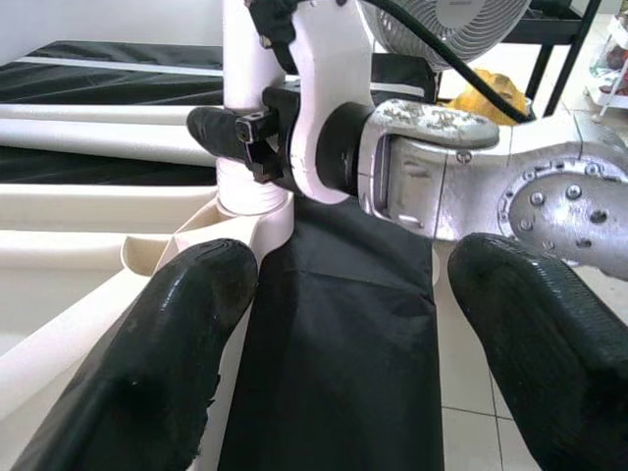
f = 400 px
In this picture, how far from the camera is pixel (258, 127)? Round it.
Approximately 19 centimeters
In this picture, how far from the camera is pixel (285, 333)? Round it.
Approximately 25 centimeters
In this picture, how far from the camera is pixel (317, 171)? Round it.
Approximately 19 centimeters
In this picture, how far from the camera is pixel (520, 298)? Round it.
Approximately 7 centimeters
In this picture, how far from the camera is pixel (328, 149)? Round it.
Approximately 18 centimeters
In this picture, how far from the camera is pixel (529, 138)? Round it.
Approximately 15 centimeters
